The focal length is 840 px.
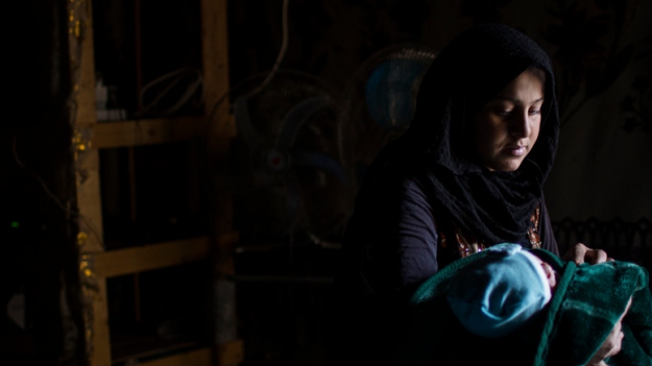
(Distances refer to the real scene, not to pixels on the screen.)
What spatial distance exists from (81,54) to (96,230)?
1.74 feet

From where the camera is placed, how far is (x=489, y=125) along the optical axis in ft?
5.38

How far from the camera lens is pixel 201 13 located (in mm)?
2773

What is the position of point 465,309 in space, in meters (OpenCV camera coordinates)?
(0.21, 0.19, 1.28)

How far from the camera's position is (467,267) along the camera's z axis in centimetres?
134

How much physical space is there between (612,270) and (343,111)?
1306mm

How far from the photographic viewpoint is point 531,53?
1.61 meters

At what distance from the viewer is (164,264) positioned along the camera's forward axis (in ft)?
9.00

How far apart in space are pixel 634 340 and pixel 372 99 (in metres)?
1.09

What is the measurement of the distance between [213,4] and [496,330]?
72.6 inches

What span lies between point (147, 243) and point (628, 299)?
1749 mm

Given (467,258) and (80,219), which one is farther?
(80,219)

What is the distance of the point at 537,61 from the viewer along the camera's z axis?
1.60 m

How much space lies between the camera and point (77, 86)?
2485 mm

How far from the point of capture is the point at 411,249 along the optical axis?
1530 mm

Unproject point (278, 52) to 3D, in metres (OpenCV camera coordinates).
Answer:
(-0.18, -0.48, 3.12)

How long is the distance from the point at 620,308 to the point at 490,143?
461 mm

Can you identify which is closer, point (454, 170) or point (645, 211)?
point (454, 170)

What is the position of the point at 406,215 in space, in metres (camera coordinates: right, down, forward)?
(0.15, 0.06, 1.57)

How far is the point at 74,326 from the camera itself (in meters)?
2.60
